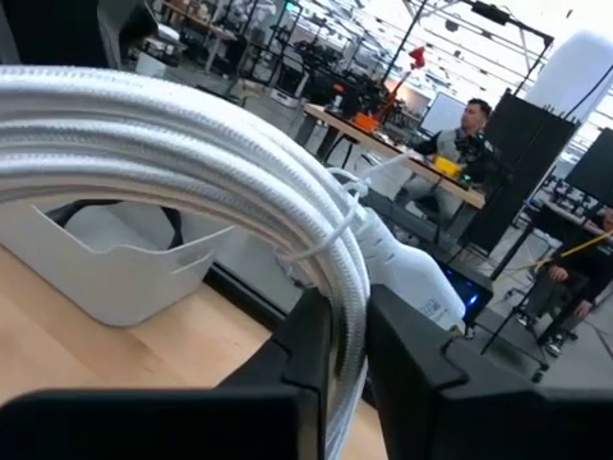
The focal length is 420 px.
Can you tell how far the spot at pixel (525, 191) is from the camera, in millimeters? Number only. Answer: 3072
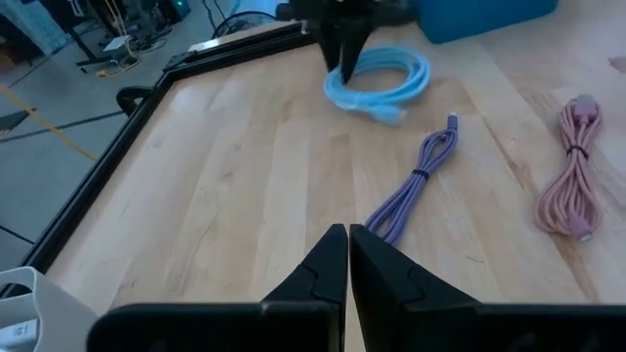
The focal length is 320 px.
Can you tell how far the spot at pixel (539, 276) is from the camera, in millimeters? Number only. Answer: 212
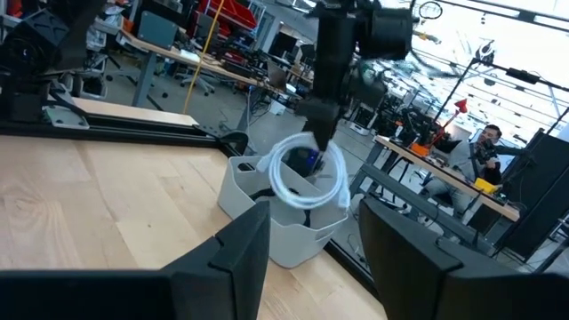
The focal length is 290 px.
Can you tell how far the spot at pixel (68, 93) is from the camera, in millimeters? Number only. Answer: 537
